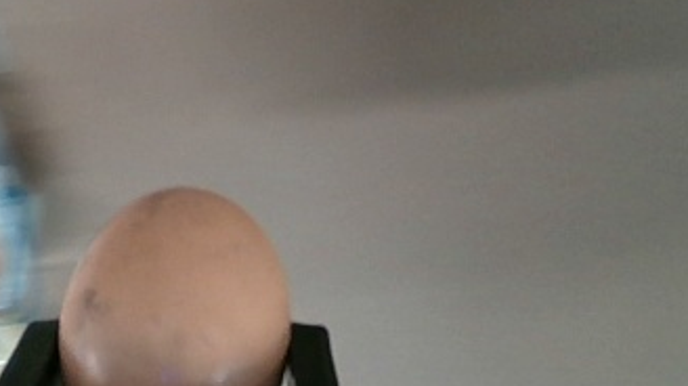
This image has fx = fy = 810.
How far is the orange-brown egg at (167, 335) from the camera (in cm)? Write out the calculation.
True span ≈ 4.1 cm
Endpoints: (59, 335), (290, 335)
Span in pixels = 290 - 59 = 231 px
Depth = focal length · true span / span in pixels = 810 · 4.1 / 231 = 14.4 cm
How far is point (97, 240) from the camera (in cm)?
15.2
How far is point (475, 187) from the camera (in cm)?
30.7
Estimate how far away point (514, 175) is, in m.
0.303
